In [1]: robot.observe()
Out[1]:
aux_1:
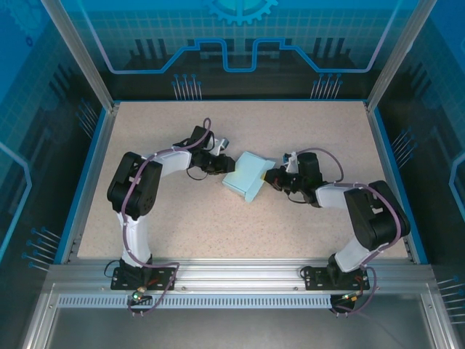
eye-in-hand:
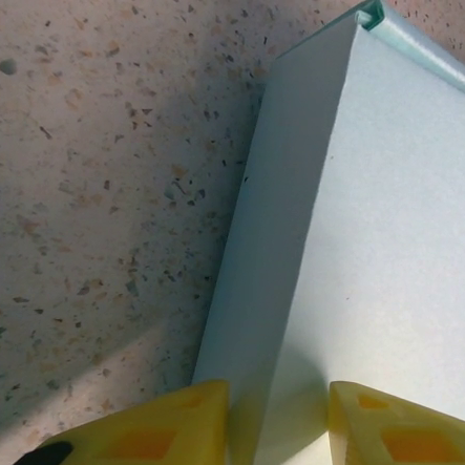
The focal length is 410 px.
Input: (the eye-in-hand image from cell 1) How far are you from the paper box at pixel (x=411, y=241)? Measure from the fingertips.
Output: It measures 5.1 centimetres.
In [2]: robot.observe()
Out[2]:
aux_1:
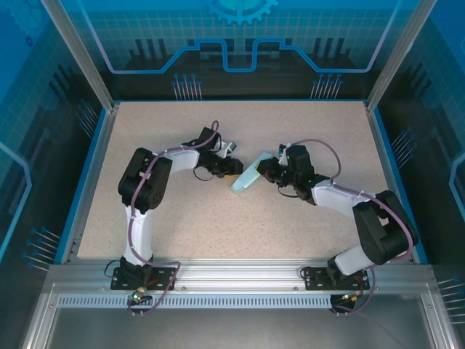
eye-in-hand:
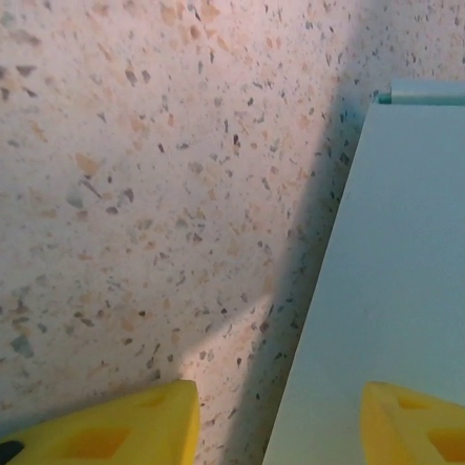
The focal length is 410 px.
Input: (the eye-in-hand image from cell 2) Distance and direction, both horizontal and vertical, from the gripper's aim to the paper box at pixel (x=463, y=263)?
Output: Shift it 4.6 centimetres right and 2.3 centimetres up.
